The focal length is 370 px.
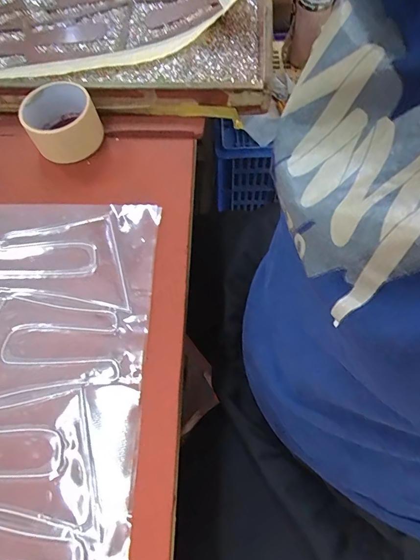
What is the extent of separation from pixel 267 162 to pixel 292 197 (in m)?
0.762

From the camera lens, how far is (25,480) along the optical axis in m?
0.317

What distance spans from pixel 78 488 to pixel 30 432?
0.218 ft

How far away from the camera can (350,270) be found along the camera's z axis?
0.179 meters

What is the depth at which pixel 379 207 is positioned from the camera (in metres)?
0.167

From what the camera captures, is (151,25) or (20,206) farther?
(151,25)

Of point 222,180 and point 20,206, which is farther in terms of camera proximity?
point 222,180

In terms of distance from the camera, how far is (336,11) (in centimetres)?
18.0

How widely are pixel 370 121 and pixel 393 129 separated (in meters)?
0.012

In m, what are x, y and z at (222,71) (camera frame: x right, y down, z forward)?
(0.018, -0.291, 0.518)

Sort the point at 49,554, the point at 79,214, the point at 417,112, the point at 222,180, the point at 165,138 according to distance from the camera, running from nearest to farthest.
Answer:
the point at 417,112 < the point at 49,554 < the point at 79,214 < the point at 165,138 < the point at 222,180

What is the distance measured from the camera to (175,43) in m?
0.538

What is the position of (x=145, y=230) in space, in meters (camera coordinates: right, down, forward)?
(-0.073, -0.056, 0.419)

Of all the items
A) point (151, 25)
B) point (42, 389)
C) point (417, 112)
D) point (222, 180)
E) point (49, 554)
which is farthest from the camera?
point (222, 180)

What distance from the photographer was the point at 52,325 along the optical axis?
37.9 centimetres

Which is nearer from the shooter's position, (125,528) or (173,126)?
(125,528)

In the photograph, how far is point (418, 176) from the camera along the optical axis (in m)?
0.166

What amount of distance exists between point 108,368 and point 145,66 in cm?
42.3

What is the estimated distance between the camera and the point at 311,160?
0.203 m

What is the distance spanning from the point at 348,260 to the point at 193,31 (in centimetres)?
51.9

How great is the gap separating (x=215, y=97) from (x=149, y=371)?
356 mm

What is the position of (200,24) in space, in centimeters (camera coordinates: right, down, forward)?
(-1.4, -37.7, 54.7)

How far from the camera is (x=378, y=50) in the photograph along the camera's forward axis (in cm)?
16.6
